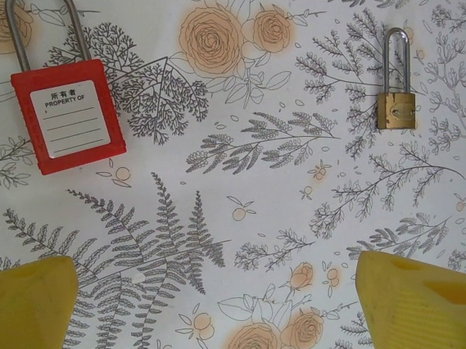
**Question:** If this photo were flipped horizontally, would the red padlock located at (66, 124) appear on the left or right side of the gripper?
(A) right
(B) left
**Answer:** A

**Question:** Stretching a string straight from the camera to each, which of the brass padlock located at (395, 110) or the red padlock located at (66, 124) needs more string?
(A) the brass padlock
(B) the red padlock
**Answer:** A

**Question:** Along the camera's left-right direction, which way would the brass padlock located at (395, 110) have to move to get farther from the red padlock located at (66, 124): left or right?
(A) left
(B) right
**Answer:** B

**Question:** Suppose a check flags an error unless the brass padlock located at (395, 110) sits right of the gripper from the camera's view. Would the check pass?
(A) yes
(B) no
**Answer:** A

